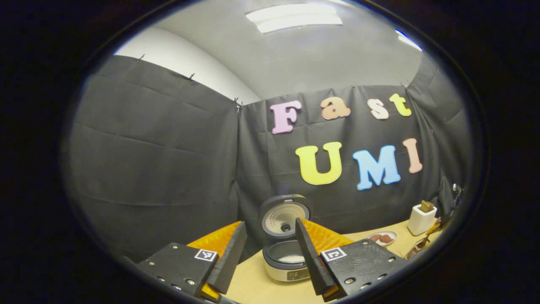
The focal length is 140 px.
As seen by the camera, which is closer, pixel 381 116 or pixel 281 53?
pixel 381 116

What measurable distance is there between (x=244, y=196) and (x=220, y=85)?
2.276m

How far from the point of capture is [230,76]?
2.465 m

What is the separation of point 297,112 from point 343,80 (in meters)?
2.381

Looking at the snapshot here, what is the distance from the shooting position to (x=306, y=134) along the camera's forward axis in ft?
3.545

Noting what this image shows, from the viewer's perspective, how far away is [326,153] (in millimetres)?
964

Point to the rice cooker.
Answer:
(287,253)

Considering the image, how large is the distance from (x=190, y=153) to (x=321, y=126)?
1053 mm

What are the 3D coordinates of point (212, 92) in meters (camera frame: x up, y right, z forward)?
(0.751, -0.623, 1.231)

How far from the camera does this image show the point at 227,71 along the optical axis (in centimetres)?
237.3

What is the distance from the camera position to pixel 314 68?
7.331 feet

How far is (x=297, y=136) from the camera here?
3.636 feet

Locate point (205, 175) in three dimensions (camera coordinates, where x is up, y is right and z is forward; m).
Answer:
(-0.181, -0.480, 0.909)

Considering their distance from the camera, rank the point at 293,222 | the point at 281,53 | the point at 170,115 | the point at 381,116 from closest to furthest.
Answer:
the point at 293,222 < the point at 170,115 < the point at 381,116 < the point at 281,53

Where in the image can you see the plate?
(383, 238)

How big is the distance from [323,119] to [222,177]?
1.014m

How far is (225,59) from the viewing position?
7.013 ft

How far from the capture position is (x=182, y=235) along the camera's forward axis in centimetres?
56.9

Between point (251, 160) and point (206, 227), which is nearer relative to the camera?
point (206, 227)
